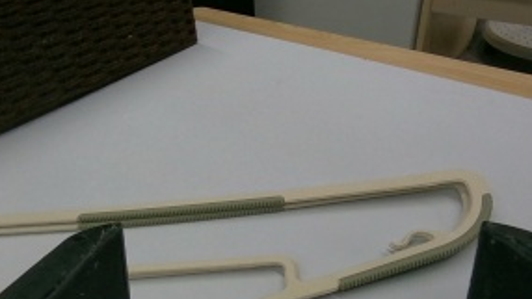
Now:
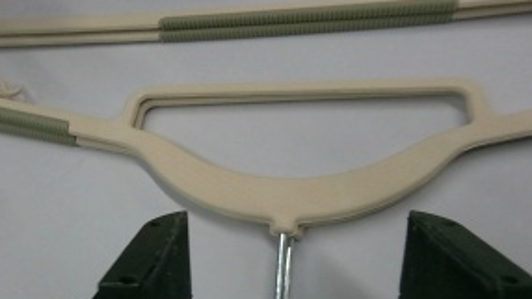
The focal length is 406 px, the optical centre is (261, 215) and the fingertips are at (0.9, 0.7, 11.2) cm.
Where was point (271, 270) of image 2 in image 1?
out of view
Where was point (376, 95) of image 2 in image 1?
[226, 269]
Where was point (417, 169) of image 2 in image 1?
out of view
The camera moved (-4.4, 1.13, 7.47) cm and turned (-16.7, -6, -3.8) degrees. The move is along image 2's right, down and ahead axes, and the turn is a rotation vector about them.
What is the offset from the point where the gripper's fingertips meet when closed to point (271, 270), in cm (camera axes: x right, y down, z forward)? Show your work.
In image 1: out of view, so can't triangulate
Depth by eye ≈ 14.1 cm
Right of the camera = (x - centre x) × depth / focal length = (271 - 261) × 14.1 / 406 = 0.3 cm
Down from the camera = (y - centre y) × depth / focal length = (270 - 215) × 14.1 / 406 = 1.9 cm
From the fingertips = (right, down, depth) - fingertips = (0.3, 1.9, 14.1) - (0.9, 0.7, 11.2) = (-0.6, 1.2, 2.9) cm
Between the fingers? no
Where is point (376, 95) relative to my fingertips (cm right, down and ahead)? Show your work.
In image 1: (226, 269)
Lens distortion: small
Corrected for the turn = (226, 269) rotated by (16.7, 6, 3.8) degrees = (269, 149)
Shift in x = 269 - 376 = -107 px
Pixels from centre = 269 - 261 = 8 px
Depth = (focal length × move right - pixels from centre × move ahead) / shift = (406 × (-4.4) - 8 × 7.47) / (-107) = (-1786.4 - 59.76) / (-107) = -1846.16 / (-107) = 17.3 cm
Right of the camera = (x - centre x) × depth / focal length = (376 - 261) × 17.3 / 406 = 4.9 cm
Down from the camera = (y - centre y) × depth / focal length = (95 - 215) × 17.3 / 406 = -5.1 cm
From the fingertips = (right, down, depth) - fingertips = (4.9, -5.1, 17.3) - (0.9, 0.7, 11.2) = (4.0, -5.8, 6.1) cm
Between the fingers? no
